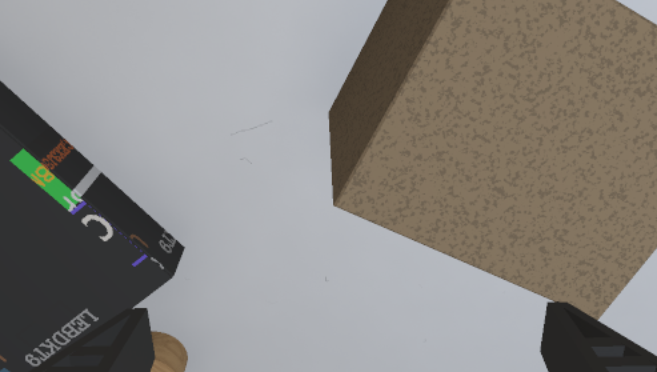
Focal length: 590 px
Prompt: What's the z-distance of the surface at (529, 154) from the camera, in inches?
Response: 7.3 in

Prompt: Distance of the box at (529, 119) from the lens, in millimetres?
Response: 180 mm

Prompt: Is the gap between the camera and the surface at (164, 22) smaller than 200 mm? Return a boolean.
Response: false

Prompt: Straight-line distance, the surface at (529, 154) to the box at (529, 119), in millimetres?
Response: 12 mm

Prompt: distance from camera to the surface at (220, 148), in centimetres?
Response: 28.6 cm

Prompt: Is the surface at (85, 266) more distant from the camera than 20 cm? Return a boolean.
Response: true

